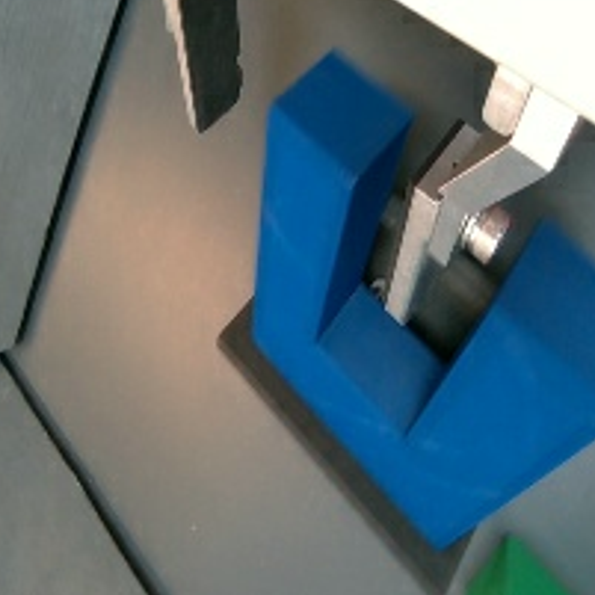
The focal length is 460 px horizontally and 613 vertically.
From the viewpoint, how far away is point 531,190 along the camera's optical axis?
18.5 cm

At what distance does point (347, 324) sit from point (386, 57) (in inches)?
3.69

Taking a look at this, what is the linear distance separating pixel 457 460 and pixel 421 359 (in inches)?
1.39

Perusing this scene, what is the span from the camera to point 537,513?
0.636ft

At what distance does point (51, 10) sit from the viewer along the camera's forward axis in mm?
247

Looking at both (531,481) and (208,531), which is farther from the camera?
(208,531)

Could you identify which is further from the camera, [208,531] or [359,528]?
[208,531]

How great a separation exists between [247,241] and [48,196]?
0.141 metres

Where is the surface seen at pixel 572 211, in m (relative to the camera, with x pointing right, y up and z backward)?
(0.105, 0.025, -0.180)

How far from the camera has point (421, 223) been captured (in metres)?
0.115

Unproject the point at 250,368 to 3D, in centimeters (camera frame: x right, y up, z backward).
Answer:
(-2.1, -2.3, -20.2)

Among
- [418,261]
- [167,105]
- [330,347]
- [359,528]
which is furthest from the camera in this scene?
[167,105]

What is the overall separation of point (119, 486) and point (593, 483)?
256mm

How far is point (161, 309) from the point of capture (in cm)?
26.7

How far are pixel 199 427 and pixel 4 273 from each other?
0.158 m

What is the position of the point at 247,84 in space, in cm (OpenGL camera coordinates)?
(-2.6, 8.2, -23.2)

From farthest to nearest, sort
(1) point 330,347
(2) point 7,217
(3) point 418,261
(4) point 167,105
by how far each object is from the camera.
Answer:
(2) point 7,217 → (4) point 167,105 → (1) point 330,347 → (3) point 418,261

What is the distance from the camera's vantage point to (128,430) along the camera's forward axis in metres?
0.286

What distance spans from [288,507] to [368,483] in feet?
0.223

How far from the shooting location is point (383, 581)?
0.224 m

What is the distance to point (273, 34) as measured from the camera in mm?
224

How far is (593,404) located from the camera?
10.1 cm

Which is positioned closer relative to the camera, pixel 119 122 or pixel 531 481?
pixel 531 481
